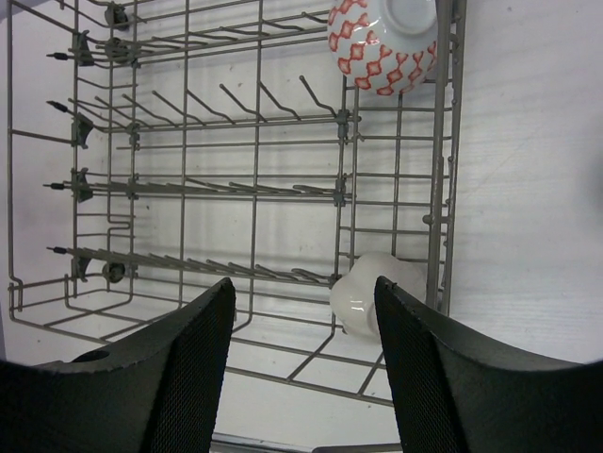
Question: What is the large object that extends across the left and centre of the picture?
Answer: A grey wire dish rack

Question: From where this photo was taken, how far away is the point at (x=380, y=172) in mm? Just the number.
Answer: 431

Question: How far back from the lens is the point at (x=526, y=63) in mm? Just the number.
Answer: 373

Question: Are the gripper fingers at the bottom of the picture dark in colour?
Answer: Yes, they are dark.

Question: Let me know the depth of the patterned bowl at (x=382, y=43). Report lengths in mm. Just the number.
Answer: 315

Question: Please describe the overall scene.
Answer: A grey wire dish rack rests on a pale surface, viewed from above. An upside-down white bowl with a red pattern sits at the top of the rack, and a plain whitish piece of crockery lies near the bottom. Two dark gripper fingers reach in from the lower edge of the picture.

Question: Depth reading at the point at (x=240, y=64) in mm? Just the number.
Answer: 483

